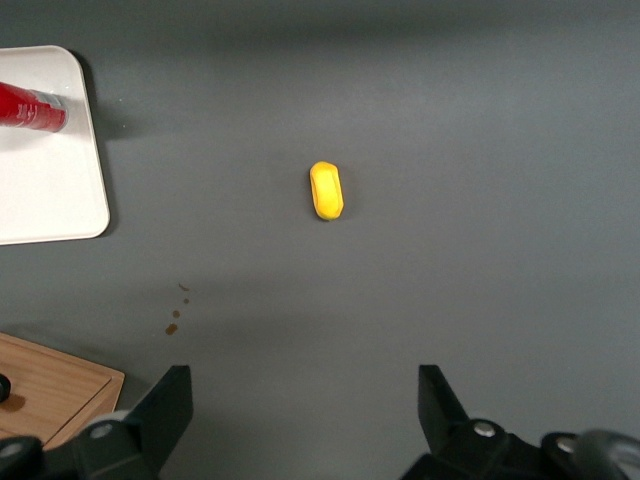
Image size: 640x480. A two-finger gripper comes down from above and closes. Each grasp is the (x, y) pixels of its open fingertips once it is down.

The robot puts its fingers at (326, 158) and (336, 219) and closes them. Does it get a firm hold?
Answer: Yes

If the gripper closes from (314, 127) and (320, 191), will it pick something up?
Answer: No

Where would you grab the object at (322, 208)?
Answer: [[305, 194], [346, 186]]

